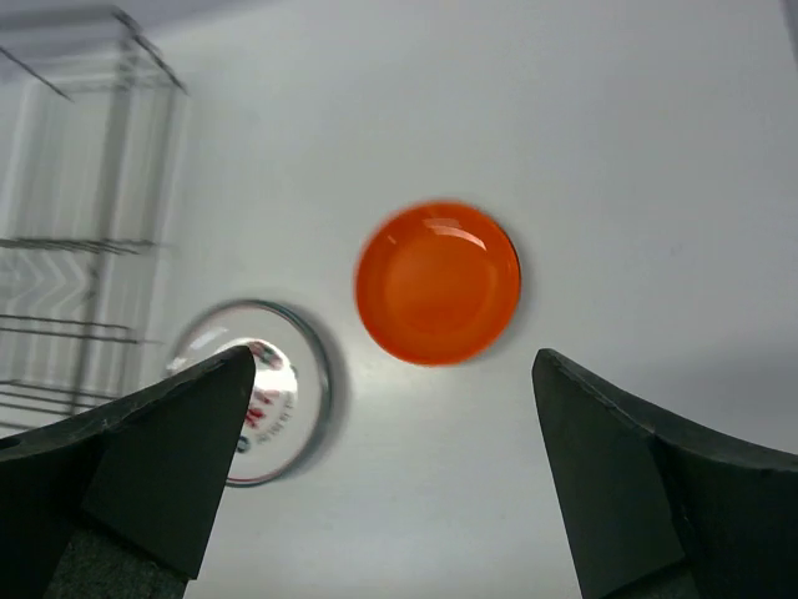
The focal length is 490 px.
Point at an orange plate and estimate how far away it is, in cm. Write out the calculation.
Pixel: (437, 283)
Edge pixels: (354, 283), (520, 283)
Apparent size = 520 - 354 = 166 px
Actual size ≈ 15.4 cm
Depth = focal length × actual size / apparent size = 490 × 15.4 / 166 = 45.5 cm
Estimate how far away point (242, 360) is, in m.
0.14
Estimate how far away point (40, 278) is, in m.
0.59
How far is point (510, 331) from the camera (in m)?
0.45
